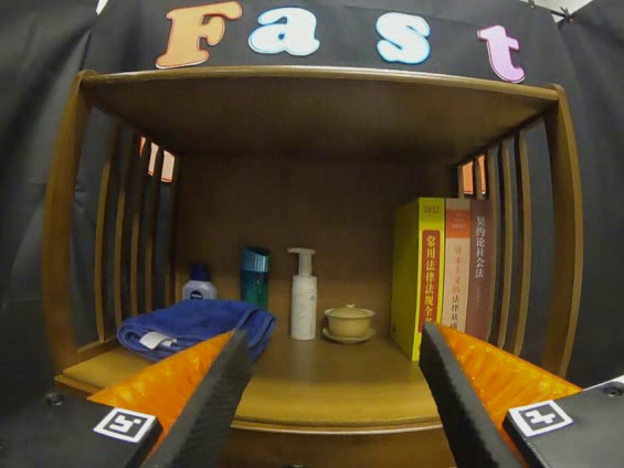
### How much distance separates the camera from the spot at <139, 155>?
20.9 inches.

### Which has more distance from the camera: the spot at <309, 92> or the wooden cabinet seen at <326, 431>?
The spot at <309, 92>.

### I'd like the distance from the camera to the spot at <291, 1>.
49.1 inches.

### please estimate depth for the spot at <276, 134>
20.9 inches.

